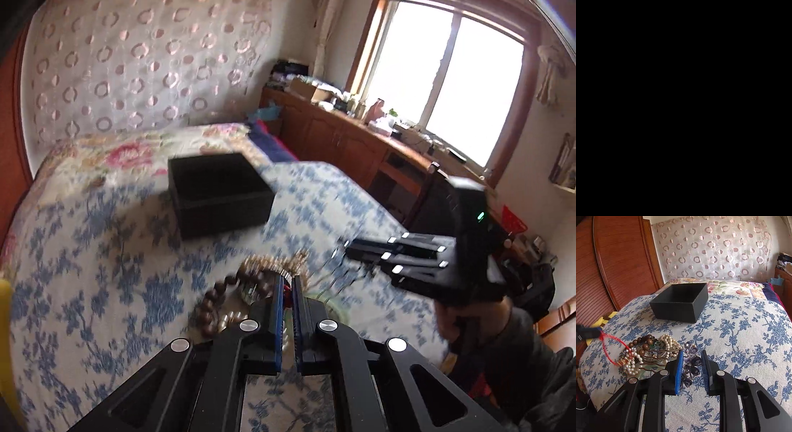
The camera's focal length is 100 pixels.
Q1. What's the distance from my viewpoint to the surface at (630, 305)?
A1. 44.7 centimeters

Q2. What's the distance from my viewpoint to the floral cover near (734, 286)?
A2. 105.1 centimeters

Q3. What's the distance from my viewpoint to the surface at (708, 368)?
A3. 8.3 centimeters

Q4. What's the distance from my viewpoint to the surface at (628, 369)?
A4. 16.8 centimeters

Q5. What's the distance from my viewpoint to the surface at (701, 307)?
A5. 26.4 centimeters

